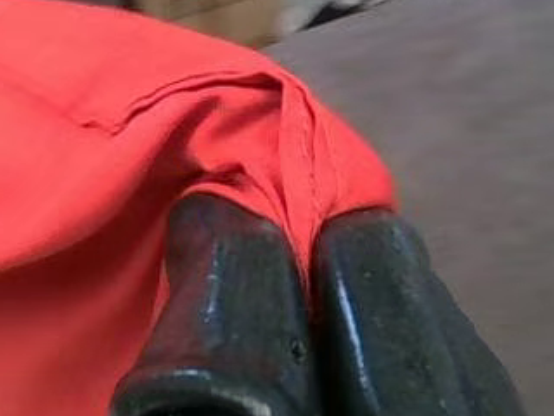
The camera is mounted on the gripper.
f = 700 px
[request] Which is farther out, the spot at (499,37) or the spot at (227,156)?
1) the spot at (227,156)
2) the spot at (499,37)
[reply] 2
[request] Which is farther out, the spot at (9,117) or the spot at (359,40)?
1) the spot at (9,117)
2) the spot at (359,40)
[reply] 2
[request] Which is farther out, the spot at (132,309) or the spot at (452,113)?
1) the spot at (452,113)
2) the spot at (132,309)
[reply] 1
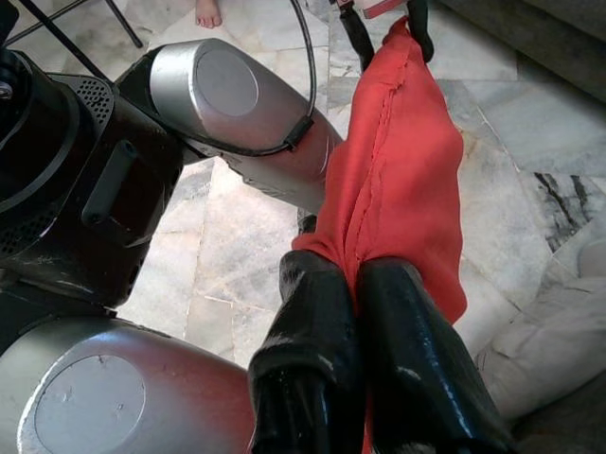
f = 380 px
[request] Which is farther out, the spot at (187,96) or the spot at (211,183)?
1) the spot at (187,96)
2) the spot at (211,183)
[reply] 2
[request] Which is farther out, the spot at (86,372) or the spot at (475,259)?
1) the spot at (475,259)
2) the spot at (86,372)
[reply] 1
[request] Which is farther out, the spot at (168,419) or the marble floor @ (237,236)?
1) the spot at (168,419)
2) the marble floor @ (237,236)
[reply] 2
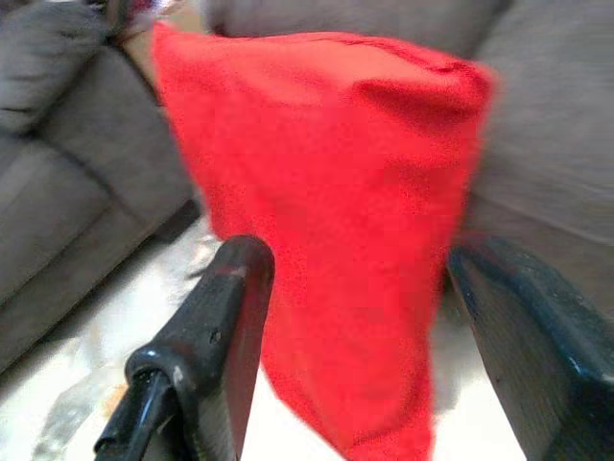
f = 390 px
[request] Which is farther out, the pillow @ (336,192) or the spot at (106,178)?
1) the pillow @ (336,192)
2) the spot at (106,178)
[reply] 2
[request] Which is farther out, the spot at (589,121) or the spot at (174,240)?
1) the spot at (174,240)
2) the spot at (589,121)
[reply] 1
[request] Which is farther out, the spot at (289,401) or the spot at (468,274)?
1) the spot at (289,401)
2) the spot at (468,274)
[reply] 1
